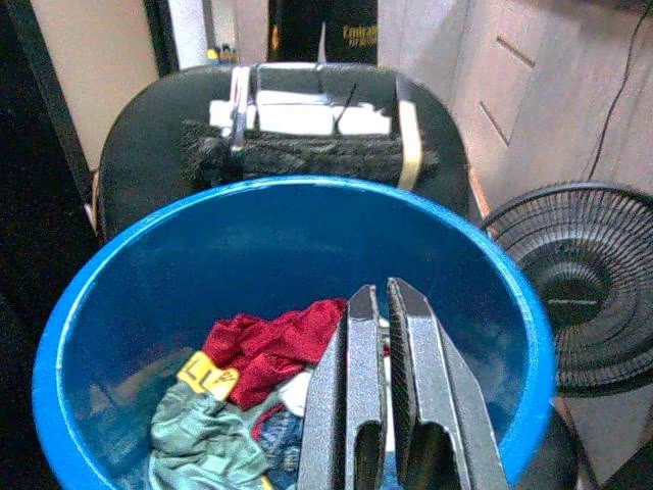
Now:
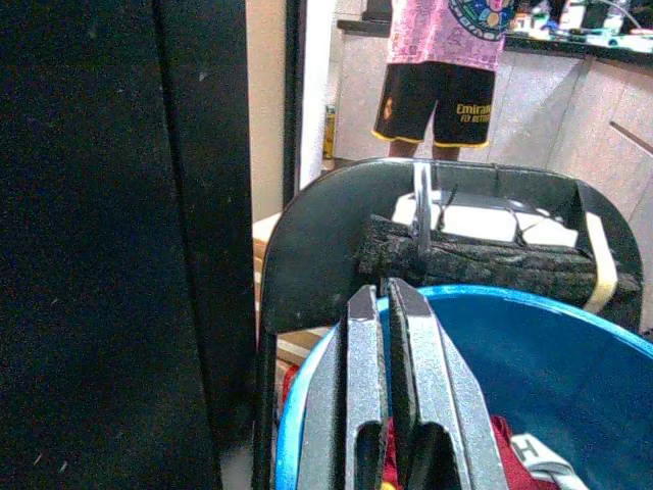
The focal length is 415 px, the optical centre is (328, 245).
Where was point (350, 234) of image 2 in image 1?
[178, 145]
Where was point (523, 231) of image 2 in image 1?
[337, 121]
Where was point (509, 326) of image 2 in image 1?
[325, 210]
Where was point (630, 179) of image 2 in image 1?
[512, 90]
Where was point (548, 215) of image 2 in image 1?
[369, 108]
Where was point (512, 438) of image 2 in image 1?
hidden
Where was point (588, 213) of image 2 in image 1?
[401, 101]
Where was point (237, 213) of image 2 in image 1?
[27, 125]
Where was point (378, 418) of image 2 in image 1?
on the gripper
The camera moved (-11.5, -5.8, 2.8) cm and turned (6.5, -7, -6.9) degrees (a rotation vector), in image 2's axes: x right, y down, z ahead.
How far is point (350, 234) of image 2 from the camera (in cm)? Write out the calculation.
In image 1: (178, 145)
Lens distortion: small
Corrected for the turn = (178, 145) rotated by (-6.5, 7, 6.9) degrees = (245, 183)
Shift in x = 245 - 350 = -105 px
Pixels from centre = 245 - 328 = -83 px
Depth = (focal length × move right - pixels from centre × move ahead) / shift = (415 × (-11.5) - (-83) × 2.8) / (-105) = (-4772.5 - (-232.4)) / (-105) = -4540.1 / (-105) = 43.2 cm
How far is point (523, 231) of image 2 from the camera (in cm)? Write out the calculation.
In image 1: (337, 121)
Lens distortion: small
Corrected for the turn = (337, 121) rotated by (-6.5, 7, 6.9) degrees = (399, 175)
Shift in x = 399 - 523 = -124 px
Pixels from centre = 399 - 328 = 71 px
Depth = (focal length × move right - pixels from centre × move ahead) / shift = (415 × (-11.5) - 71 × 2.8) / (-124) = (-4772.5 - 198.8) / (-124) = -4971.3 / (-124) = 40.1 cm
